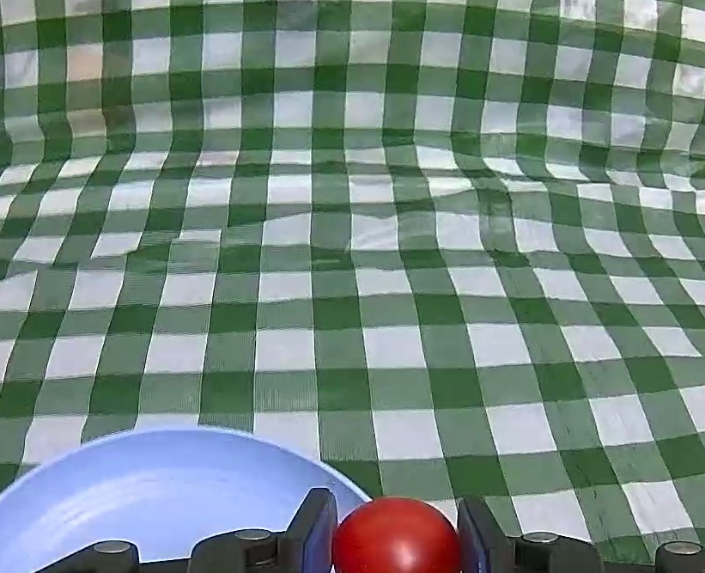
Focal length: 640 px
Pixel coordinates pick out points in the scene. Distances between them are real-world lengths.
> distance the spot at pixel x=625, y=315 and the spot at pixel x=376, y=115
0.285 m
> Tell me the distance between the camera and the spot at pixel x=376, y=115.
0.565 m
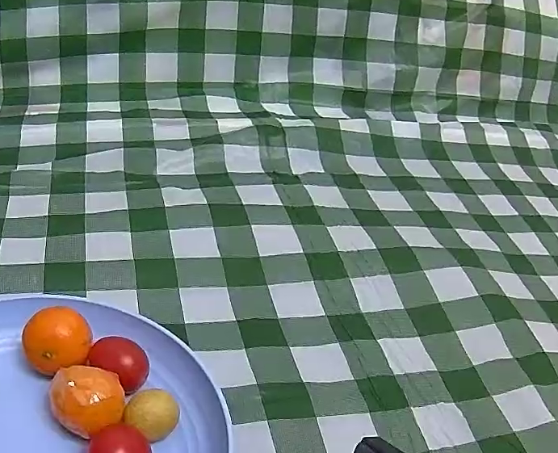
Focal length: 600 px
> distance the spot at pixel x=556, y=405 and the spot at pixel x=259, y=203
0.278 m
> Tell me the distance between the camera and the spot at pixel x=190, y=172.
0.518 m
